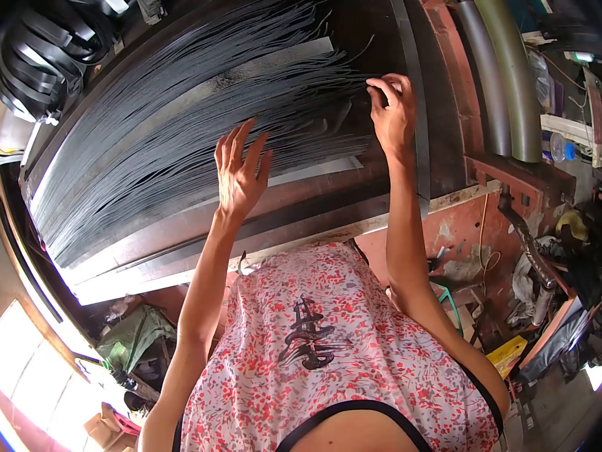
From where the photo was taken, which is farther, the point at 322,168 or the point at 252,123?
the point at 322,168

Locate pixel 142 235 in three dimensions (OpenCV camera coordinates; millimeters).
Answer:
(-437, 24, 530)

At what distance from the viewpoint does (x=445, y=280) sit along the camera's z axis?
62.79 inches

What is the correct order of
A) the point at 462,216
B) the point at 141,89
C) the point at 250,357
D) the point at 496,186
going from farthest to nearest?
the point at 462,216 > the point at 496,186 > the point at 141,89 > the point at 250,357

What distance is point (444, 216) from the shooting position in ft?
4.395

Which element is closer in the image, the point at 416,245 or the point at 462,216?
the point at 416,245

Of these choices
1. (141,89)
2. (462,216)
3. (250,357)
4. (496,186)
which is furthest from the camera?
(462,216)

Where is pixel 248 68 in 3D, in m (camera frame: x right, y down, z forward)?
(-0.090, -0.271, 0.326)

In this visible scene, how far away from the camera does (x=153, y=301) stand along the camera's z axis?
69.46 inches

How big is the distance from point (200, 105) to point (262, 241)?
1.030 ft

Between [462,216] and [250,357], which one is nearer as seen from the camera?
[250,357]

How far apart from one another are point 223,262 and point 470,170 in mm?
553

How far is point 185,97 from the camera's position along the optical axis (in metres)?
0.343

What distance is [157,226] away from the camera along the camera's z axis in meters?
0.514

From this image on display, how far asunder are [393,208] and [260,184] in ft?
0.750

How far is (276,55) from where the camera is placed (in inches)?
12.43

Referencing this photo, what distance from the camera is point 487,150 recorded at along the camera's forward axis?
0.347 m

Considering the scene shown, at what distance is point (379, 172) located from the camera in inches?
17.21

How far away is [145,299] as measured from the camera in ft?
5.565

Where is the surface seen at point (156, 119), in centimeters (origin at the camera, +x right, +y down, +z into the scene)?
(-28.8, -21.3, 36.1)

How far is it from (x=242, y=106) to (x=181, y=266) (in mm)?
459

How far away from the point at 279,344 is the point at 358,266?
0.184 m

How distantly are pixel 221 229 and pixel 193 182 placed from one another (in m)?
0.154
